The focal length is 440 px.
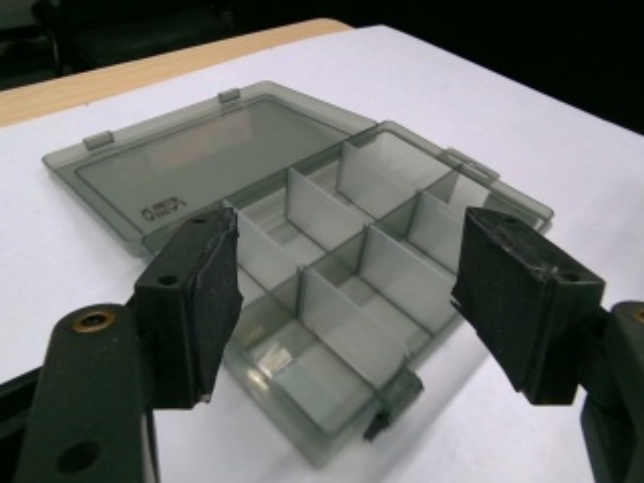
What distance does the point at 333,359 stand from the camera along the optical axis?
0.724 ft

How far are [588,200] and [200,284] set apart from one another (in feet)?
1.191

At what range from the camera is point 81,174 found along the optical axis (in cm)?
29.4

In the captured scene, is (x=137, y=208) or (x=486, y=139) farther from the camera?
(x=486, y=139)

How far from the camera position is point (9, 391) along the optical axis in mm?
66

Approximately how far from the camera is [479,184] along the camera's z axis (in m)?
0.286

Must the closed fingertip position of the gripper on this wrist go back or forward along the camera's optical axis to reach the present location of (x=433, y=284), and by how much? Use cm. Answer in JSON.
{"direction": "forward", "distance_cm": 10.8}

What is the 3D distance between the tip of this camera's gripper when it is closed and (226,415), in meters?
0.126

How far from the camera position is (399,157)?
1.016 ft

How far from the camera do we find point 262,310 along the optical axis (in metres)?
0.205

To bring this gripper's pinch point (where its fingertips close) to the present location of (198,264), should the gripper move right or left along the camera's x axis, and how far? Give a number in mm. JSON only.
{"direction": "left", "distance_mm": 32}

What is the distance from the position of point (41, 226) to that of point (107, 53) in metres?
0.836

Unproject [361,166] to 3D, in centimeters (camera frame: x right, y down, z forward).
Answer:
(2.6, -4.9, 28.6)

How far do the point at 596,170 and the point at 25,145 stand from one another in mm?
467

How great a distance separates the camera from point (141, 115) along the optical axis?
0.364 metres

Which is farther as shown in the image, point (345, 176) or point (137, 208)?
point (345, 176)

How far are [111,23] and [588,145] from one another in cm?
107.9

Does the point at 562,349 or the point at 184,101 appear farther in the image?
the point at 184,101

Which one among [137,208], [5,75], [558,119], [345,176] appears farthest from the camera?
[5,75]

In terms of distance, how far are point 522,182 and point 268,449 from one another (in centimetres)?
28.8

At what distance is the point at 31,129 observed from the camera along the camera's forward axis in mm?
334

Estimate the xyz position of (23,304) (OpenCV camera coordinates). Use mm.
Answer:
(-156, 33, 226)

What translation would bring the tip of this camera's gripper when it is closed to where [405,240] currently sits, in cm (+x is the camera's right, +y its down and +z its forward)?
(4.4, -0.3, 17.0)

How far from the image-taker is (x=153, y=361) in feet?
0.241

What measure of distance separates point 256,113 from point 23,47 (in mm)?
1604

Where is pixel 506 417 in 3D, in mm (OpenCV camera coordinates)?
(89, 85, 209)

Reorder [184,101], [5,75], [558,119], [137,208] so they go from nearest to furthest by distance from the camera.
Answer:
[137,208] < [184,101] < [558,119] < [5,75]
